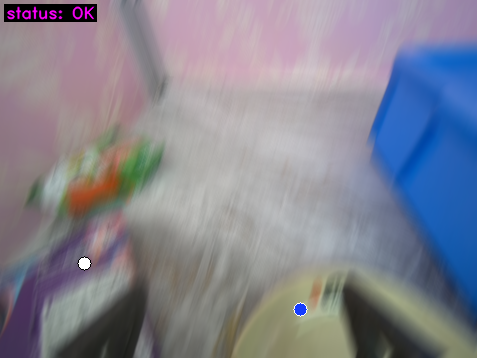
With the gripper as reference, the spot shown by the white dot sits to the left.
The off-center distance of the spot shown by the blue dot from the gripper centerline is 38 millimeters to the right.
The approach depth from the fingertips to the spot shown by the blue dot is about 20 millimeters.
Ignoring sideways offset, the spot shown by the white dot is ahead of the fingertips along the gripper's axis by 39 millimeters.
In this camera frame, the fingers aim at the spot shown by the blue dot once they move down.
